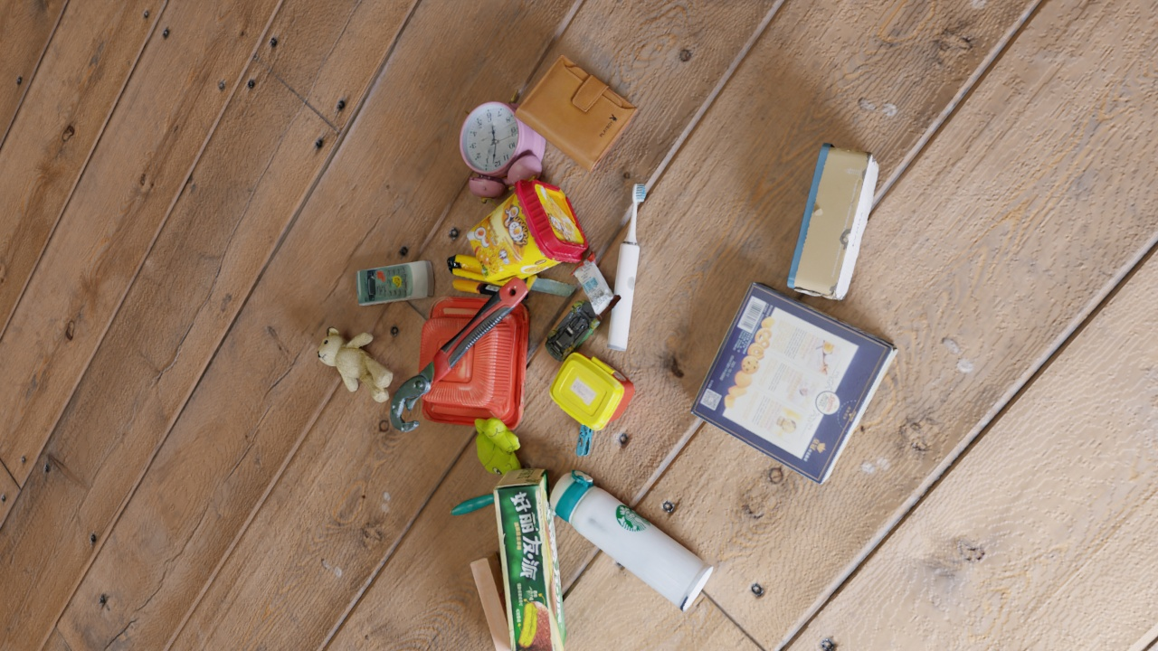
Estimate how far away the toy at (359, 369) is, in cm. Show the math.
Edges: (327, 332), (389, 395)
Physical size across the view ≈ 13.5 cm
Apparent size = √((389 − 327)² + (395 − 332)²) = 88 px
Focal length ≈ 830 px
Distance from the camera = focal length × physical size / apparent size = 830 × 13.5 / 88 = 127.3 cm
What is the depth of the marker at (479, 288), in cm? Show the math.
Edges: (452, 282), (497, 291)
Physical size across the view ≈ 6.6 cm
Apparent size = √((497 − 452)² + (291 − 282)²) = 46 px
Distance from the camera = focal length × physical size / apparent size = 830 × 6.6 / 46 = 119.1 cm
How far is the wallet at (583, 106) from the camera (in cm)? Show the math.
Edges: (535, 84), (613, 143)
Physical size across the view ≈ 13.0 cm
Apparent size = √((613 − 535)² + (143 − 84)²) = 98 px
Distance from the camera = focal length × physical size / apparent size = 830 × 13.0 / 98 = 110.1 cm
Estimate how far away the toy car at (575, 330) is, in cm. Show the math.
Edges: (591, 306), (549, 354)
Physical size across the view ≈ 8.7 cm
Apparent size = √((591 − 549)² + (354 − 306)²) = 64 px
Distance from the camera = focal length × physical size / apparent size = 830 × 8.7 / 64 = 112.8 cm
